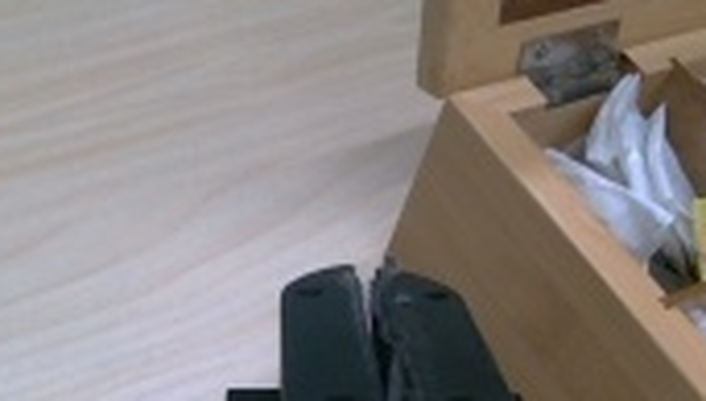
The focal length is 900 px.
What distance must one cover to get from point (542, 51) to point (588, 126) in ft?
0.088

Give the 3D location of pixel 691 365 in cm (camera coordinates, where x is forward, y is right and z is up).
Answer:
(20.5, 7.6, -3.8)

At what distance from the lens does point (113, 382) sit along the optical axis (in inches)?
9.94

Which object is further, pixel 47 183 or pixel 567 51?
pixel 47 183

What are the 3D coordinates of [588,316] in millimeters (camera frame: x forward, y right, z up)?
(224, 58, -29)

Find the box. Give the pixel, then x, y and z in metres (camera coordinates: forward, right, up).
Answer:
(571, 303), at (0.229, 0.055, -0.026)

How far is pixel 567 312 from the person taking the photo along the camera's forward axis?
0.758ft

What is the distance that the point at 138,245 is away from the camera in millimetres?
288

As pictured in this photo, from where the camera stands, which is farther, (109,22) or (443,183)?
(109,22)

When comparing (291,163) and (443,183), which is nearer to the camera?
(443,183)

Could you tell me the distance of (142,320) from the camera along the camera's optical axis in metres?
0.269

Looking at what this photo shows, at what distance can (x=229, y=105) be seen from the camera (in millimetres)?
342

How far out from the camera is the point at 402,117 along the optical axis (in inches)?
14.09

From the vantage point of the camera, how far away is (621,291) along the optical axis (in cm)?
21.6

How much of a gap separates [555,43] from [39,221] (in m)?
0.169

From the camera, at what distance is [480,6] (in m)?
0.248

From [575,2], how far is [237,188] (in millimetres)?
125

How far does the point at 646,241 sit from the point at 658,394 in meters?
0.042
